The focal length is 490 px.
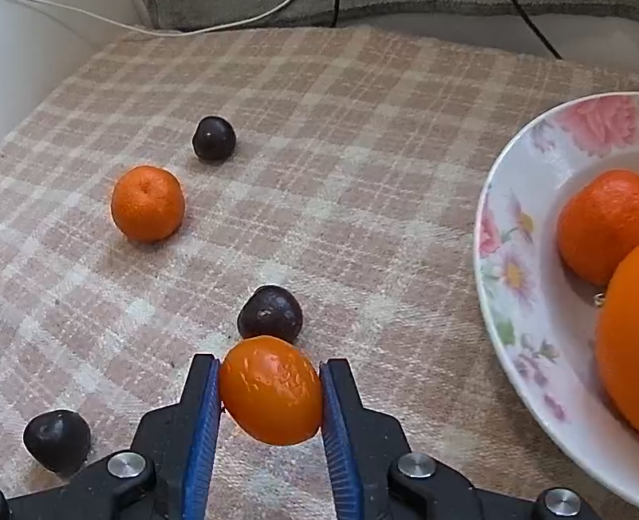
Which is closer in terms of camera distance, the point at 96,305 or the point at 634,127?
the point at 634,127

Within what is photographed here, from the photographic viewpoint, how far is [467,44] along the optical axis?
0.988 ft

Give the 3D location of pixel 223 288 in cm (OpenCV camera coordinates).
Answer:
(-4.1, 1.2, 20.8)

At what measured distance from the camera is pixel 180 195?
0.231 metres

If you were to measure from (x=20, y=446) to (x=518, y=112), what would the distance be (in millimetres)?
291

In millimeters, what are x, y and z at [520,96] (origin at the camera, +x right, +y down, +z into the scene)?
(114, -89, 247)

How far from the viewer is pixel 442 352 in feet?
0.554

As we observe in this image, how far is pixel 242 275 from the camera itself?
0.689 ft

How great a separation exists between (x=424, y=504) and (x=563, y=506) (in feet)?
0.081

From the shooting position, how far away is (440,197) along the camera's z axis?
0.699 feet

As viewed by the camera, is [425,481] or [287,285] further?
[287,285]

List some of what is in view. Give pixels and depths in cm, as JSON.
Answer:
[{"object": "small orange fruit", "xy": [271, 400], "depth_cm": 11.0}, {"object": "plate", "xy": [509, 255], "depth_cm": 15.5}]

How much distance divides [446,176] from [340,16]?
0.192m

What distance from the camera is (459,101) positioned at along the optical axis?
0.253 metres

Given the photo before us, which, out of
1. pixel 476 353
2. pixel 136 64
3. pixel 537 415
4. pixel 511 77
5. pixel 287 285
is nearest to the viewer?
pixel 537 415

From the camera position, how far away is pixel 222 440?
6.36 inches

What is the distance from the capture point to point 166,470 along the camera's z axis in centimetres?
7.6

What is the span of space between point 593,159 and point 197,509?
192 mm
